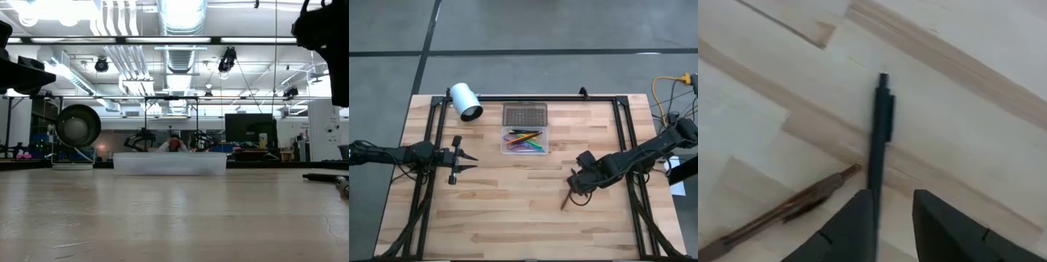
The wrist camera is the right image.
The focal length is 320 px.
<question>What three-part shift, in the hand's frame, reaches the brown pencil at (772, 218)? No need to be exact.</question>
<answer>left 74 mm, down 60 mm, forward 87 mm</answer>
<question>Tell me whether the jaws would still fall short of the black pen at (880, 124) once pushed 210 mm along their axis.</question>
<answer>no</answer>
<question>Find the left/right offset of the black pen at (880, 124) relative to the tips of the gripper. No need to be exact.</question>
<answer>left 3 mm</answer>
